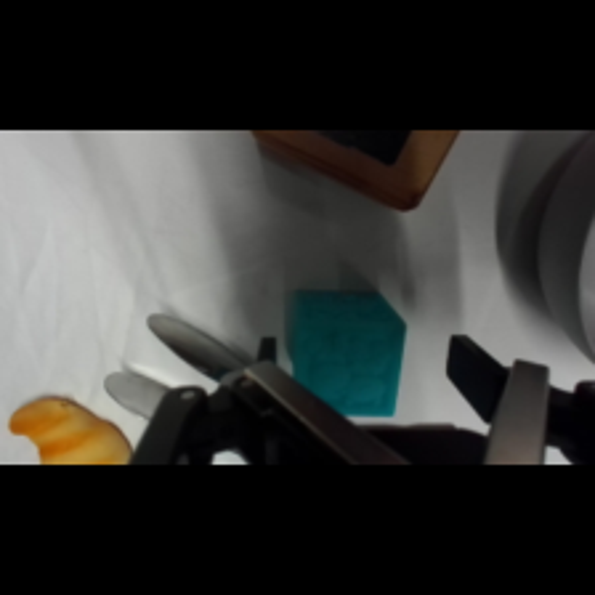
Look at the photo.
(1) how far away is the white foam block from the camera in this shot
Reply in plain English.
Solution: I'd need a view that shows the white foam block, and this one doesn't.
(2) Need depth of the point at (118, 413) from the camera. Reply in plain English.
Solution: In camera coordinates, the point at (118, 413) has a depth of 23.3 centimeters.
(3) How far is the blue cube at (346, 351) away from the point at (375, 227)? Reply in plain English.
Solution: A straight line from the blue cube at (346, 351) to the point at (375, 227) would be 8.0 centimeters long.
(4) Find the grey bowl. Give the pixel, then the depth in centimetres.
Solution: (551, 240), 16.2 centimeters
